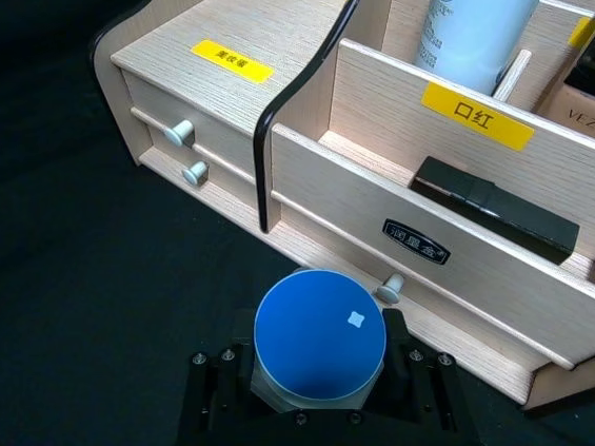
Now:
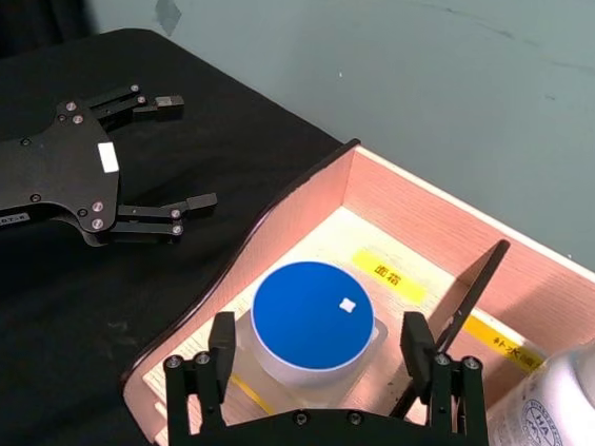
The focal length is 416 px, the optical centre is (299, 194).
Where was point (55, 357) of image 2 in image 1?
[40, 120]
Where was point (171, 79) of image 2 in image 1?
out of view
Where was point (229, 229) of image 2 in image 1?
hidden
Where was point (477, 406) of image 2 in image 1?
on the gripper
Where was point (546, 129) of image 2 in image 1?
out of view
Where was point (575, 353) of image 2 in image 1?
out of view
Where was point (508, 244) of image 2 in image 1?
out of view
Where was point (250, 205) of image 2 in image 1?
hidden
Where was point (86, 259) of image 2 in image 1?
[57, 54]
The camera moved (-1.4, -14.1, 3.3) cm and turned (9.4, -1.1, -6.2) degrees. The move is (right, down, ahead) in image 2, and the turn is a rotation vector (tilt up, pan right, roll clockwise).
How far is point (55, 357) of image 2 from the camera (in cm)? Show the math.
Match in image 1: (40, 120)
Lens distortion: small
Without the rotation = (40, 120) rotated by (-9.4, 1.1, 6.2) degrees = (62, 163)
Parallax in y = 163 - 357 = -194 px
Pixels from centre = 163 - 194 = -31 px
Depth = (focal length × move down - pixels from centre × move ahead) / parallax = (416 × (-14.1) - (-31) × 3.3) / (-194) = (-5865.6 - (-102.3)) / (-194) = -5763.3 / (-194) = 29.7 cm
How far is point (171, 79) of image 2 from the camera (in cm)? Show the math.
Match in image 1: out of view, so can't triangulate
Depth ≈ 58.5 cm
